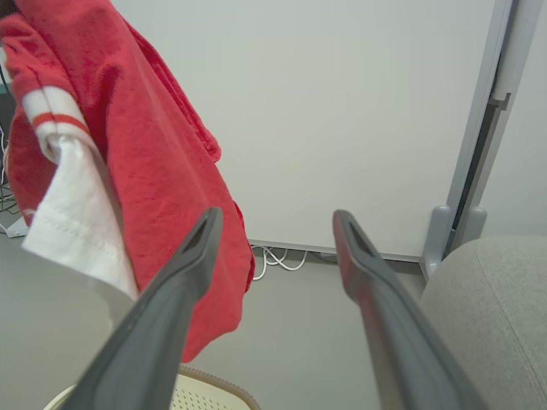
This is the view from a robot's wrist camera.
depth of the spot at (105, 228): 12.1 cm
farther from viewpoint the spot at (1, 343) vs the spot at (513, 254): The spot at (1, 343)
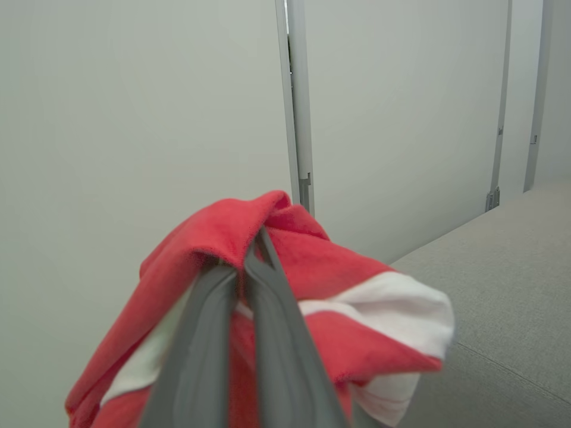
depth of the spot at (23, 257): 44.0 cm
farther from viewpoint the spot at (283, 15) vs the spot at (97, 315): The spot at (283, 15)
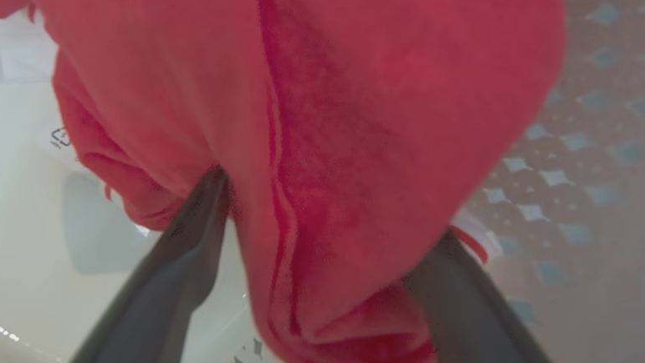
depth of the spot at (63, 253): 19.2 cm
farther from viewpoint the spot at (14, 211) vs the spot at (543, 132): The spot at (14, 211)
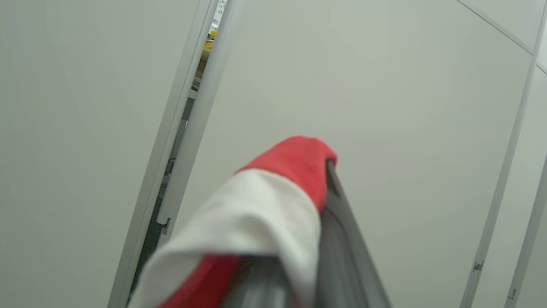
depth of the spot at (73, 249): 55.3 cm
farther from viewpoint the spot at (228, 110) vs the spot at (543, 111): The spot at (543, 111)
